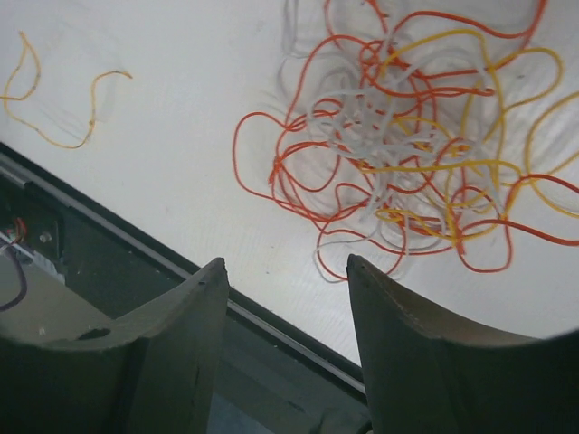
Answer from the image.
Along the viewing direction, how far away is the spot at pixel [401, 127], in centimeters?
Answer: The spot at pixel [401, 127] sits about 22.4 cm away.
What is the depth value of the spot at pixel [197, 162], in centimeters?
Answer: It's 30.3 cm away.
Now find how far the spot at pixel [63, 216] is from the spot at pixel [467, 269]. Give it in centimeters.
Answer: About 42.8 cm.
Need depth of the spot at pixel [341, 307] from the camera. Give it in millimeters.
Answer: The spot at pixel [341, 307] sits about 305 mm away.
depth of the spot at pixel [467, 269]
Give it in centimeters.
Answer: It's about 24.6 cm away.
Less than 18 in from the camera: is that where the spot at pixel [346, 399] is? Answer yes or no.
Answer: yes
